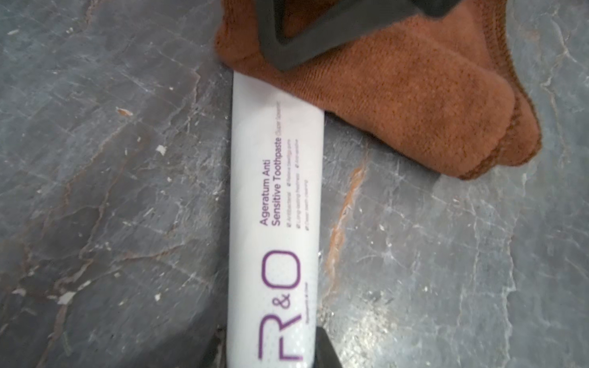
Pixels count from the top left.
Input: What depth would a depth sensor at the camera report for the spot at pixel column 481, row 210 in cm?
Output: about 14.5 cm
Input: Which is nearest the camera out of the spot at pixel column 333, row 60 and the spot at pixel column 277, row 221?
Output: the spot at pixel column 277, row 221
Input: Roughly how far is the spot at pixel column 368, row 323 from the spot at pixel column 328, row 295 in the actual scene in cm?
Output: about 1.9 cm
